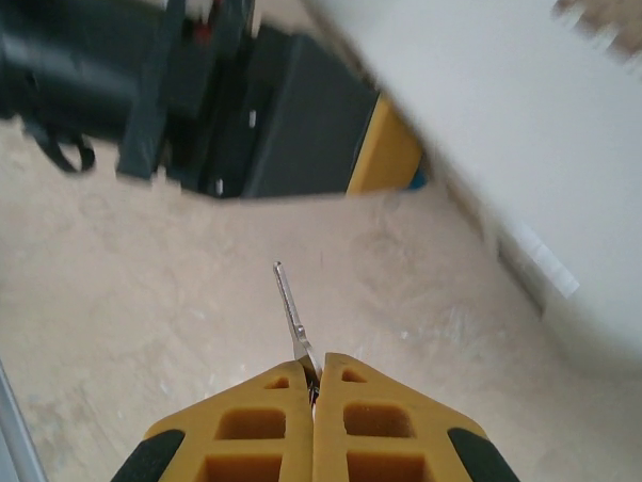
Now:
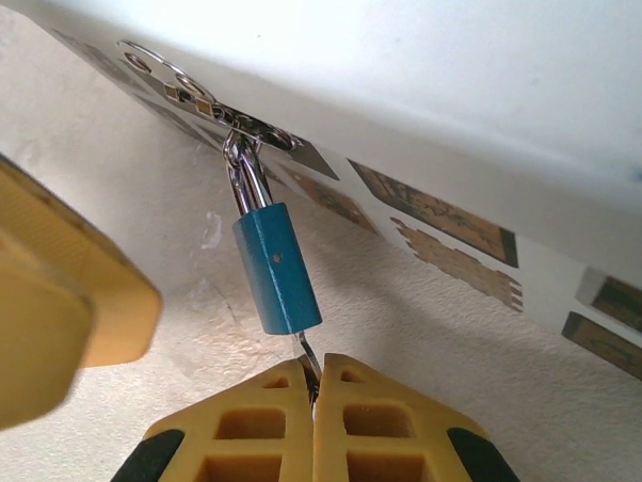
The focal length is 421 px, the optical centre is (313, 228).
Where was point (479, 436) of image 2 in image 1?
on the gripper
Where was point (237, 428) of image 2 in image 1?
on the gripper
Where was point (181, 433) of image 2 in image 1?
on the gripper
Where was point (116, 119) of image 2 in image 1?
hidden
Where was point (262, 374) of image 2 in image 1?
on the gripper
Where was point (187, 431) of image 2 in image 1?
on the gripper
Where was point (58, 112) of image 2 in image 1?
hidden
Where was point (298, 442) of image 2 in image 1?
on the gripper
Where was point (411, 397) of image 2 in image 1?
on the gripper
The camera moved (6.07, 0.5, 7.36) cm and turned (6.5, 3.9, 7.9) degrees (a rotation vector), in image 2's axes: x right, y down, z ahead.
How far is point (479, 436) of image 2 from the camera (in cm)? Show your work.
Same point in image 1: it moves with the camera, so can't triangulate
Depth by eye ≈ 6.2 cm
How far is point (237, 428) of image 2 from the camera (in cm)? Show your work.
Same point in image 1: it moves with the camera, so can't triangulate
Depth by eye ≈ 7.3 cm
